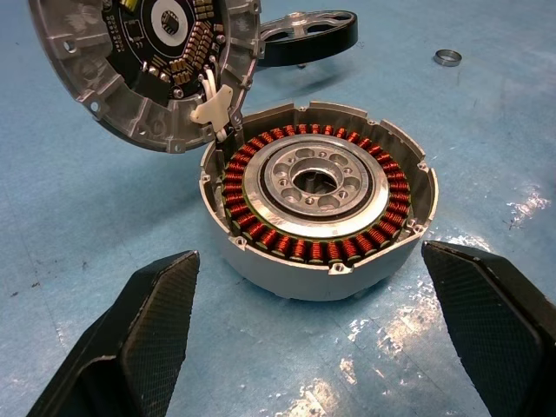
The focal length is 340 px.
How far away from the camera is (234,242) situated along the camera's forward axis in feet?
0.389

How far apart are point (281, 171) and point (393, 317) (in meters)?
0.076

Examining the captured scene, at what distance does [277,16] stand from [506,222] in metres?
0.251

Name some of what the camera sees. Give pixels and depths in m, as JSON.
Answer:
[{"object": "metal bearing", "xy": [316, 178], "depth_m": 0.152}]

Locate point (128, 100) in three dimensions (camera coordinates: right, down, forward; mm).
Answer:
(-50, -37, 111)

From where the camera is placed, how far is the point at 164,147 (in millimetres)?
127

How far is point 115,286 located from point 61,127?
0.383ft

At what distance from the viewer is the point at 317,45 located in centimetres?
21.4

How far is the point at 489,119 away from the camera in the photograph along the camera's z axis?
8.86 inches

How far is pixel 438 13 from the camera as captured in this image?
1.063 ft

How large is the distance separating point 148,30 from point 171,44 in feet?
0.034

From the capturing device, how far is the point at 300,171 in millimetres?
150

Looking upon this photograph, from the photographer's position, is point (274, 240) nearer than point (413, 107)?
Yes

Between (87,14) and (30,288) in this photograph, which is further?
(30,288)

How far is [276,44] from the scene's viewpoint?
0.707ft

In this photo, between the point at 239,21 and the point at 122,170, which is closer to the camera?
the point at 239,21

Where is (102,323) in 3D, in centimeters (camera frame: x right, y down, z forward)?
(-3.5, 2.2, 6.6)

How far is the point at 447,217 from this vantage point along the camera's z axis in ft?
0.564
